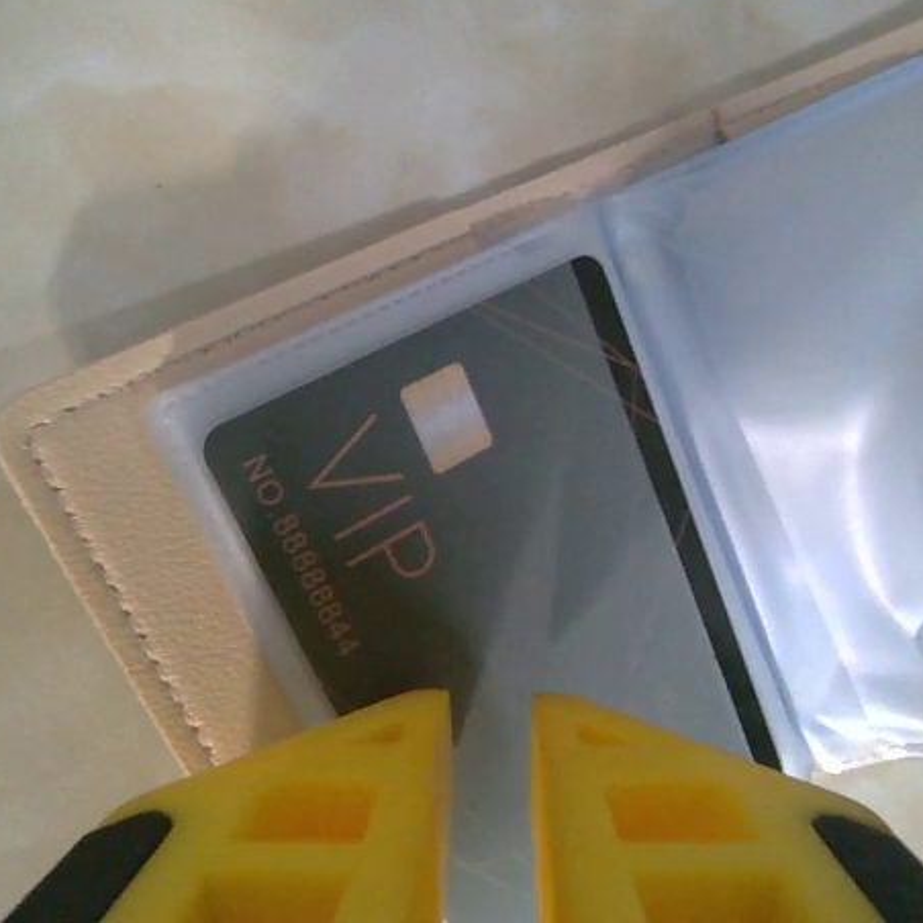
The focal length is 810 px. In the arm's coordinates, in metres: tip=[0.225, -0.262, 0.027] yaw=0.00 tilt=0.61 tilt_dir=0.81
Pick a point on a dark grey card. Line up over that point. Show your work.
Dark grey card: pixel (519, 558)
Going straight down, the gripper lands at: (466, 713)
Gap right in the image ≈ 0.007 m
Gap up in the image ≈ 0.019 m
Image right, in the arm's axes = (cos(yaw), sin(yaw)) = (cos(0.00), sin(0.00)) = (1.000, 0.000)
Image up, in the arm's axes = (-sin(yaw), cos(yaw)) = (0.000, 1.000)
Move = gap right × image right + gap up × image up = 0.007 × (1.000, 0.000) + 0.019 × (0.000, 1.000) = (0.007, 0.019) m
Goal = tip + move = (0.225, -0.262) + (0.007, 0.019) = (0.232, -0.243) m
Distance to move = √(0.007² + 0.019²) = 0.02025 m
Lined up to begin with (within 0.02 m)? 0.02025 ≥ 0.02, so no
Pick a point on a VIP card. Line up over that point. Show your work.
VIP card: pixel (380, 536)
Going straight down, the gripper lands at: (466, 713)
Gap right in the image ≈ -0.011 m
Gap up in the image ≈ 0.023 m
Image right, in the arm's axes = (cos(yaw), sin(yaw)) = (cos(0.00), sin(0.00)) = (1.000, 0.000)
Image up, in the arm's axes = (-sin(yaw), cos(yaw)) = (0.000, 1.000)
Move = gap right × image right + gap up × image up = -0.011 × (1.000, 0.000) + 0.023 × (0.000, 1.000) = (-0.011, 0.023) m
Goal = tip + move = (0.225, -0.262) + (-0.011, 0.023) = (0.214, -0.239) m
Distance to move = √((-0.011)² + 0.023²) = 0.025 m
Lined up to begin with (within 0.02 m)? 0.025 ≥ 0.02, so no
